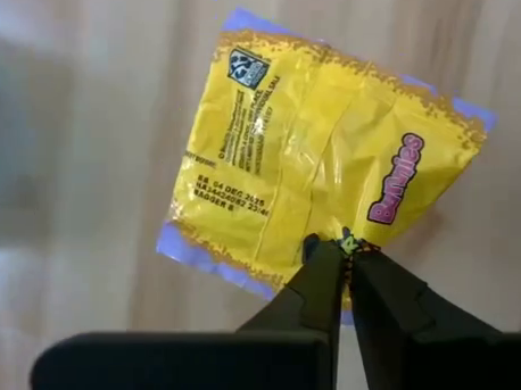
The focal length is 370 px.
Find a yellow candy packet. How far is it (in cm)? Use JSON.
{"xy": [332, 146], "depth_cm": 9.7}
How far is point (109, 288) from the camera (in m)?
0.173
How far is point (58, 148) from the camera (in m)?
0.169
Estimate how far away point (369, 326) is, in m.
0.080
